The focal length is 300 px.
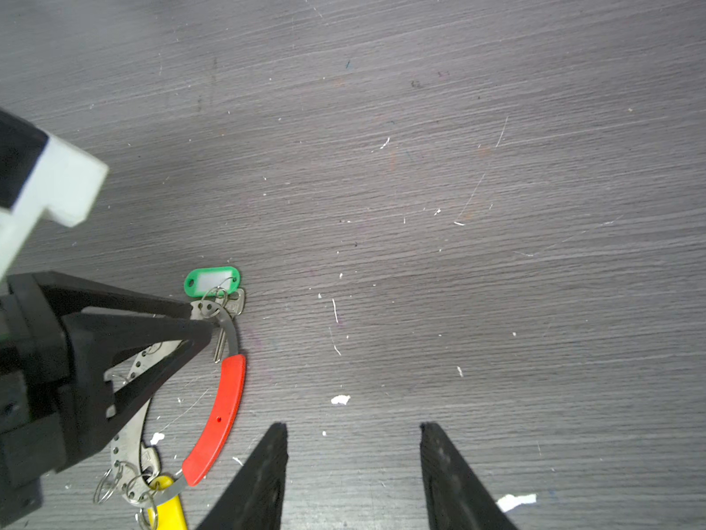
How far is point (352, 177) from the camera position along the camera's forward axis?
0.811 feet

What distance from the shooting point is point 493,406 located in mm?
186

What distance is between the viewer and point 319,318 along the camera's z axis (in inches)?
8.64

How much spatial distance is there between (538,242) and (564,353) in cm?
7.1

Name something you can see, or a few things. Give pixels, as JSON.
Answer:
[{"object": "keyring", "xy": [222, 412]}]

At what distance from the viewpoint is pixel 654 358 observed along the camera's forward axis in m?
0.18

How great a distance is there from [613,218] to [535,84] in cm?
12.0

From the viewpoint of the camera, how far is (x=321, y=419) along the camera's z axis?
200 millimetres

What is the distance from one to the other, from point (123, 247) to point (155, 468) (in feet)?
0.56

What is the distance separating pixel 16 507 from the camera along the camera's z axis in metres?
0.12

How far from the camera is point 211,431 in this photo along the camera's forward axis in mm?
205

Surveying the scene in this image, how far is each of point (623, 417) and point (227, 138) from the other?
35.6 centimetres

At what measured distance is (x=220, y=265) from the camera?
24.4 centimetres

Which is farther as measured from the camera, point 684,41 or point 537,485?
point 684,41

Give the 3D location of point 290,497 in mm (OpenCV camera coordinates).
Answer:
(-40, 140, 190)

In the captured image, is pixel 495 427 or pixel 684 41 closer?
pixel 495 427

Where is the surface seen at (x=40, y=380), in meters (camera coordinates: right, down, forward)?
(-0.129, 0.045, 0.123)

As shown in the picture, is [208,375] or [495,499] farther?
[208,375]
